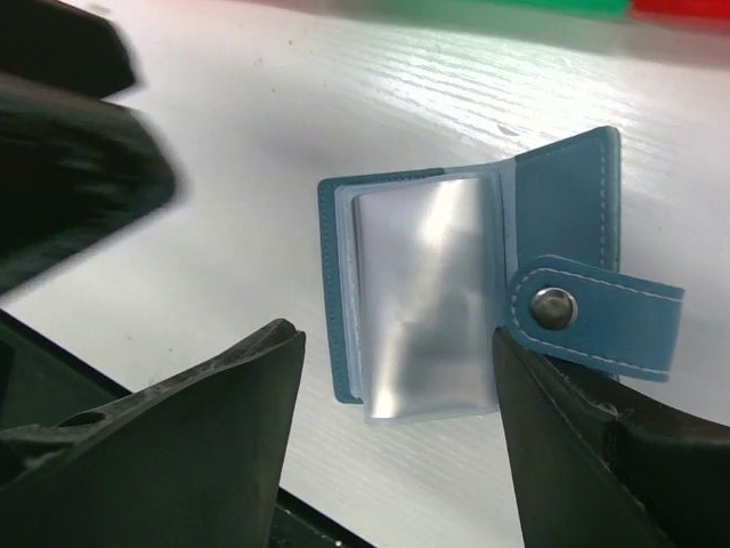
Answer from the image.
**Question:** Which of these two is further from the camera: the card holder near (x=562, y=184), the point at (x=129, y=344)? Answer in a sentence.
**Answer:** I think the point at (x=129, y=344).

**Question:** So which is further, the point at (x=39, y=96) or the point at (x=192, y=311)? Tell me briefly.
**Answer:** Looks like the point at (x=192, y=311).

**Question:** camera to the point at (x=128, y=433) distance pls
Tell me briefly.
**Answer:** About 0.065 meters.

**Question:** From where this photo was taken, how far away is the point at (x=483, y=277)? Tell me briefly.
**Answer:** Depth: 0.191 meters.

**Question:** What distance separates the point at (x=702, y=271) from the camera? Tell me briefly.
**Answer:** Maybe 0.172 meters.

**Question:** does the camera sit more than 0.051 meters from the point at (x=643, y=424)
**Answer:** yes

